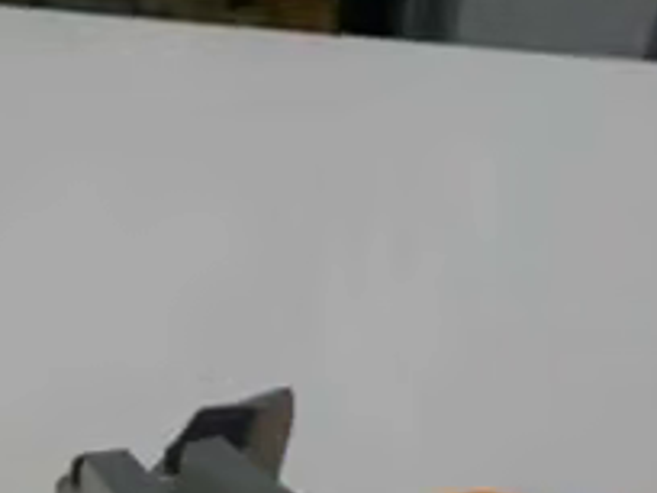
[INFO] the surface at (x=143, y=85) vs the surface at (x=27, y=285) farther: The surface at (x=143, y=85).
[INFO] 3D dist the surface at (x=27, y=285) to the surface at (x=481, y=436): 13.9 cm.
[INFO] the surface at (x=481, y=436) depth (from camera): 29.0 cm.
